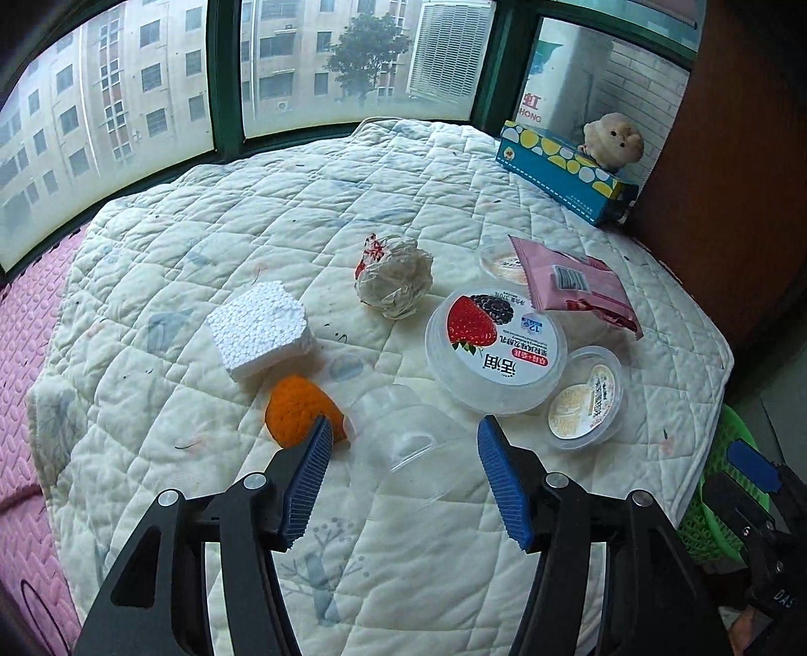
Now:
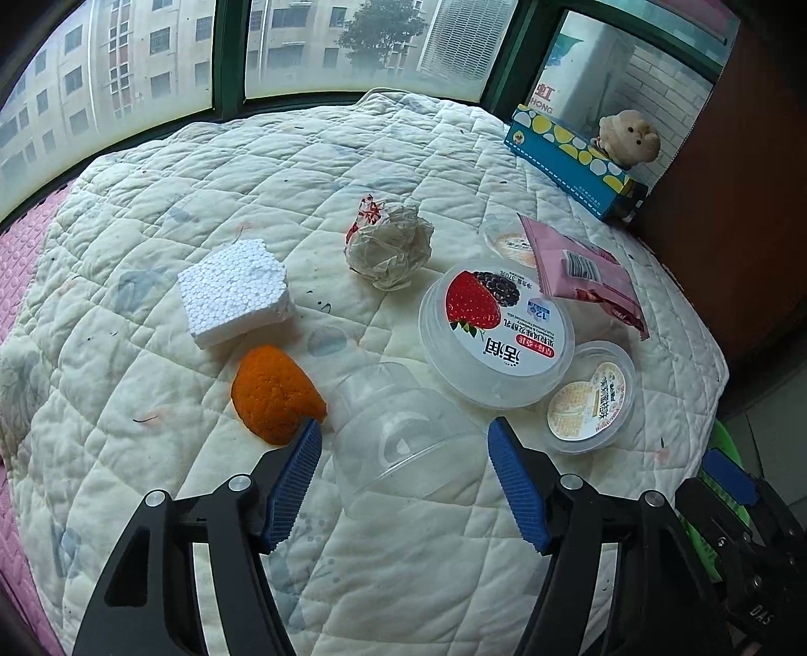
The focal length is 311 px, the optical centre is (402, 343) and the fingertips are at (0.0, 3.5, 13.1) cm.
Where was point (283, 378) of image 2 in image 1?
[310, 402]
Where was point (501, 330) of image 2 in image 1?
[498, 346]
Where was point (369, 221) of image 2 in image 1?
[374, 259]
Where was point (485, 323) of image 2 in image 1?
[483, 341]
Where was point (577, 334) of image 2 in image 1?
[572, 341]
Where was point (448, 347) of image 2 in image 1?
[452, 365]
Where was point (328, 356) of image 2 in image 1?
[348, 380]
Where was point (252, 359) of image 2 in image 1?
[282, 388]
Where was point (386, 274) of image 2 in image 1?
[393, 305]
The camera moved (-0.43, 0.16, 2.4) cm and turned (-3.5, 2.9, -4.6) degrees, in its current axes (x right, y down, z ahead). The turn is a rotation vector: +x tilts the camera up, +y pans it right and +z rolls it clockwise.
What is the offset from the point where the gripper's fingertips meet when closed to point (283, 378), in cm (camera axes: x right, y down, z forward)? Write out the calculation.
In image 1: (310, 402)
Lens distortion: small
Without the rotation = (310, 402) rotated by (3.5, -2.9, 4.6) degrees = (290, 375)
Shift in x = 290 - 283 = 7 px, too small to triangulate
Depth: about 13.5 cm
Right of the camera: about -5.5 cm
Down from the camera: about 1.6 cm
Offset = (right, down, depth) - fingertips = (-5.5, 1.6, 13.5) - (0.0, 3.5, 13.1) = (-5.5, -1.9, 0.4) cm
Is that point where the fingertips would close? no
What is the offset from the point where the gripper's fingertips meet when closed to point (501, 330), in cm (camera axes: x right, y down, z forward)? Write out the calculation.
In image 1: (498, 346)
Lens distortion: small
Without the rotation = (498, 346) rotated by (3.5, -2.9, 4.6) degrees = (481, 334)
Shift in x = 481 - 501 = -20 px
Pixels from centre = 481 - 402 = 79 px
Depth = (focal length * move right - pixels from centre * move ahead) / shift = (311 * (-0.43) - 79 * 2.4) / (-20) = (-133.73 - 189.6) / (-20) = -323.33 / (-20) = 16.2 cm
Right of the camera = (x - centre x) * depth / focal length = (501 - 402) * 16.2 / 311 = 5.2 cm
Down from the camera = (y - centre y) * depth / focal length = (330 - 343) * 16.2 / 311 = -0.7 cm
Offset = (right, down, depth) - fingertips = (5.2, -0.7, 16.2) - (0.0, 3.5, 13.1) = (5.2, -4.2, 3.1) cm
Is that point where the fingertips would close? no
